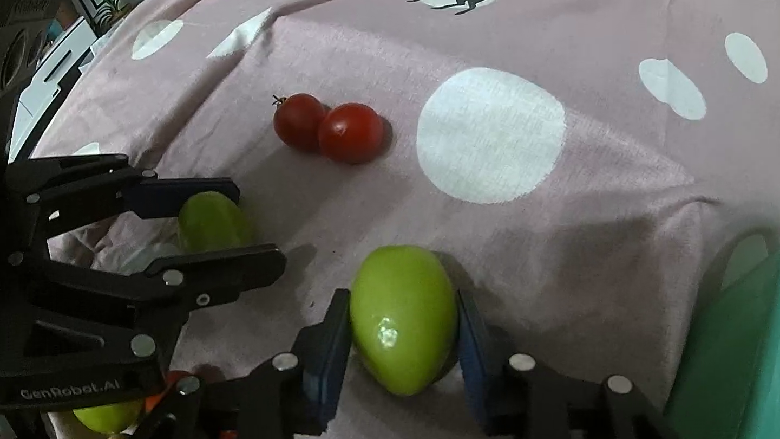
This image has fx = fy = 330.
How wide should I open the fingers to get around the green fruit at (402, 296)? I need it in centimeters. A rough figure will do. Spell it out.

three centimetres

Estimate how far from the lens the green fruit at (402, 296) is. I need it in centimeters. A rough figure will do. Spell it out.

ten centimetres

